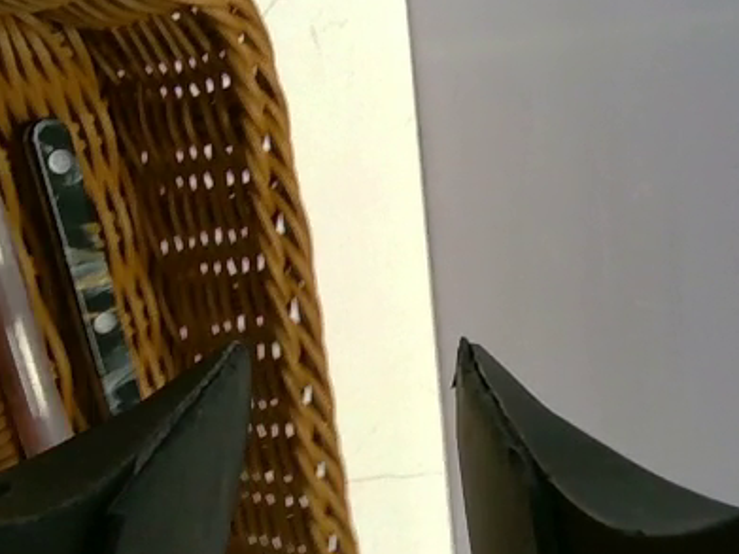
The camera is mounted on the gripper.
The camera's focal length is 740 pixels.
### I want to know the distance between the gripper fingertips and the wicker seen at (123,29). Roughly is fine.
4 in

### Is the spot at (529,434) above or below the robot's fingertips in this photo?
below

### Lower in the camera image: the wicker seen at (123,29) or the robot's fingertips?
the robot's fingertips

